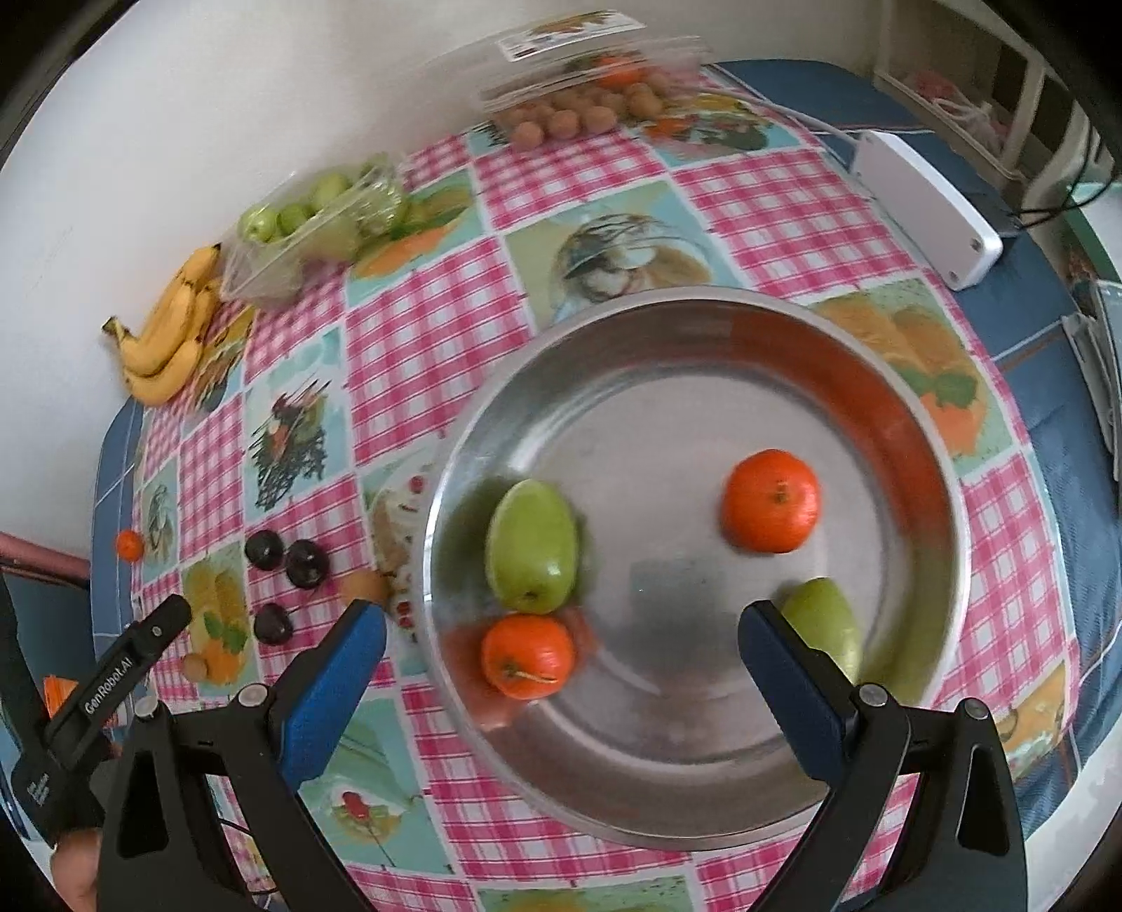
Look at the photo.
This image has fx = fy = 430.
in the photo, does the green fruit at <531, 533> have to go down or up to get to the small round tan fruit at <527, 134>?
Up

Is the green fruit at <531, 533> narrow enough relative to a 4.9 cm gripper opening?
Yes

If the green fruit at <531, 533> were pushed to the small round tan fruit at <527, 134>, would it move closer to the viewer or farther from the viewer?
Farther

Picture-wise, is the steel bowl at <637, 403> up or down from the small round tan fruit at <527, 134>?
Down

